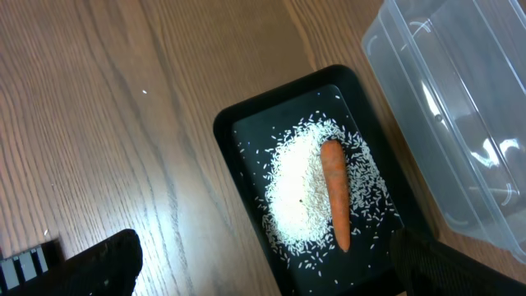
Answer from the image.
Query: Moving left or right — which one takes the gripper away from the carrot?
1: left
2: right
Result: 1
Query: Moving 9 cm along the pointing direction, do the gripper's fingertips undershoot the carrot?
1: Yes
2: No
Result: 1
